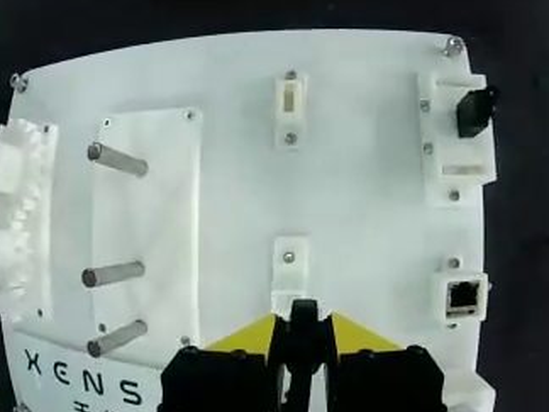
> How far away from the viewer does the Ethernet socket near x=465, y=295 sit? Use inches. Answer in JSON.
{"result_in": 5.4}
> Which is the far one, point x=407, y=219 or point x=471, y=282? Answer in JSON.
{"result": "point x=407, y=219"}
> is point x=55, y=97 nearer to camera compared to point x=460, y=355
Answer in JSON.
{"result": false}
